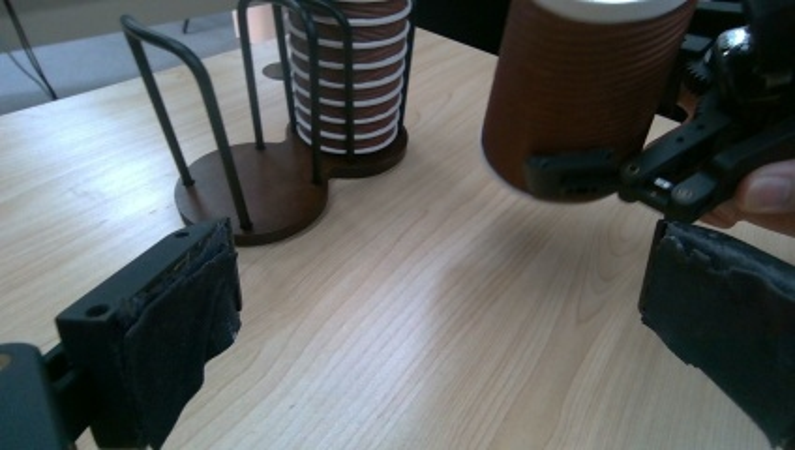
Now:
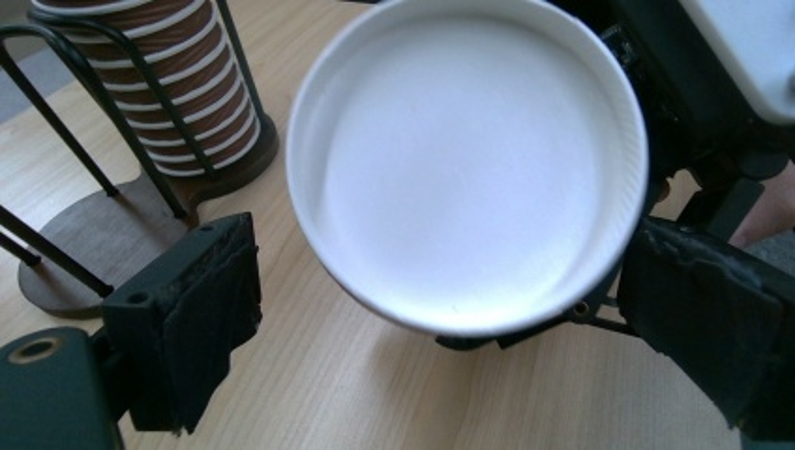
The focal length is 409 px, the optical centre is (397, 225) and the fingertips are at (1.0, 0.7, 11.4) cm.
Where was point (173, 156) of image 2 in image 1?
[327, 131]
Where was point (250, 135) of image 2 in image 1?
[389, 135]
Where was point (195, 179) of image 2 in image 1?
[335, 156]
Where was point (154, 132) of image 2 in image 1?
[323, 106]
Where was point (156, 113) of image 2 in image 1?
[335, 91]
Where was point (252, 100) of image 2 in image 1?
[400, 106]
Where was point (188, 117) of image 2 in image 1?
[356, 102]
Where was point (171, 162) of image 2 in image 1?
[323, 136]
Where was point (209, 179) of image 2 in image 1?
[346, 160]
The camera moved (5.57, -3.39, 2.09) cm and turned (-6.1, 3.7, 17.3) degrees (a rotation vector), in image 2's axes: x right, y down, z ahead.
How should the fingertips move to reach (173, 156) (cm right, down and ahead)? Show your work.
Match in image 1: (327, 131)
Lens distortion: small
With the camera's turn undone = (327, 131) rotated by (6.1, -3.7, -17.3) degrees = (265, 113)
Disparity in x = 265 − 173 = 92 px
Pixels from centre = 265 − 397 = -132 px
Depth = (focal length × move right − pixels from centre × move ahead) ÷ disparity = (409 × 5.57 − (-132) × 2.09) ÷ 92 = (2278.13 − (-275.88)) ÷ 92 = 2554.01 ÷ 92 = 27.8 cm
Right of the camera ≈ -15.4 cm
Down from the camera ≈ -4.7 cm
From the fingertips = (right, down, depth) − fingertips = (-15.4, -4.7, 27.8) − (1.0, 0.7, 11.4) = (-16.4, -5.4, 16.4) cm
Between the fingers? no
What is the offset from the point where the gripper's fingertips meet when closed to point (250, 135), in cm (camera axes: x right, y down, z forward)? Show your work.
Match in image 1: (389, 135)
Lens distortion: small
With the camera's turn undone = (389, 135) rotated by (6.1, -3.7, -17.3) degrees = (328, 99)
Disparity in x = 328 − 250 = 78 px
Pixels from centre = 328 − 397 = -69 px
Depth = (focal length × move right − pixels from centre × move ahead) ÷ disparity = (409 × 5.57 − (-69) × 2.09) ÷ 78 = (2278.13 − (-144.21)) ÷ 78 = 2422.34 ÷ 78 = 31.1 cm
Right of the camera = (x − centre x) × depth ÷ focal length = (250 − 397) × 31.1 ÷ 409 = -11.2 cm
Down from the camera = (y − centre y) × depth ÷ focal length = (135 − 225) × 31.1 ÷ 409 = -6.8 cm
From the fingertips = (right, down, depth) − fingertips = (-11.2, -6.8, 31.1) − (1.0, 0.7, 11.4) = (-12.2, -7.5, 19.7) cm
Between the fingers? no
